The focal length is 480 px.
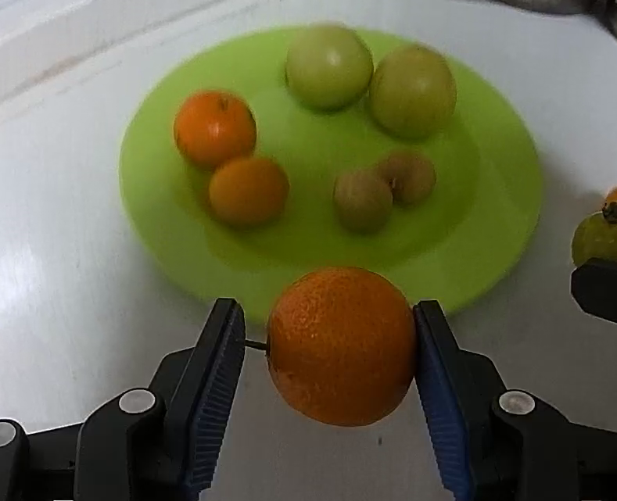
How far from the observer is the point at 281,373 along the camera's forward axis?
0.359 ft

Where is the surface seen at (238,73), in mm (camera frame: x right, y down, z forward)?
(-44, -109, 283)

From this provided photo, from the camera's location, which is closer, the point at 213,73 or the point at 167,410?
the point at 167,410

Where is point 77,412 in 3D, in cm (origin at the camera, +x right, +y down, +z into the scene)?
(-9.6, 7.1, 17.8)

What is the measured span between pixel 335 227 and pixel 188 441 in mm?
162

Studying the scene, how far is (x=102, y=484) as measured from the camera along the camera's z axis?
0.202 feet

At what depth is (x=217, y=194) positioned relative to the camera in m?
0.212

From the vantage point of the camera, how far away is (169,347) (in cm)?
19.8

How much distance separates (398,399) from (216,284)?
10.5cm

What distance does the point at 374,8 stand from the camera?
367 millimetres

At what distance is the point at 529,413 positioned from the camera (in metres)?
0.077

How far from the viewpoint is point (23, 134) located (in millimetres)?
271

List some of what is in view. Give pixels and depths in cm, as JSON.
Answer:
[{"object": "green plate", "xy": [496, 160], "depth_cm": 24.5}]

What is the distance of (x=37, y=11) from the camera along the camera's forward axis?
0.898ft

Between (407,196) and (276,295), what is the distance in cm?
8.0

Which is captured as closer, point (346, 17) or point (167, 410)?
point (167, 410)

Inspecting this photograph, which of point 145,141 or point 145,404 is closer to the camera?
point 145,404

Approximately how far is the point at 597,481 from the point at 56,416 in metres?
0.193
